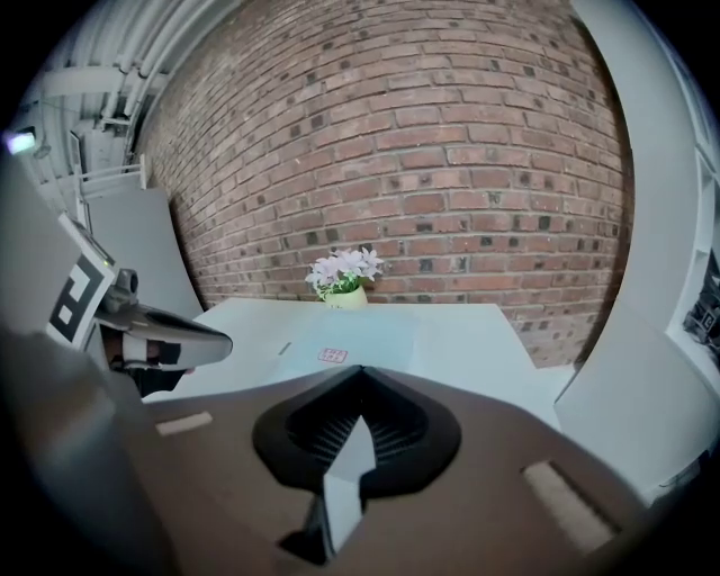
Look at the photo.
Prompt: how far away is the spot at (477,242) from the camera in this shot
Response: 0.40 meters

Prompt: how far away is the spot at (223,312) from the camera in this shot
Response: 0.65 meters

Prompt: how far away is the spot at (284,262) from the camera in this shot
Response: 0.60 meters

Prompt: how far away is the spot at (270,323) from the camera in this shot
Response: 0.51 meters

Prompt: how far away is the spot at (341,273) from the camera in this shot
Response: 0.40 meters

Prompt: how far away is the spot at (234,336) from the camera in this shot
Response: 0.46 meters

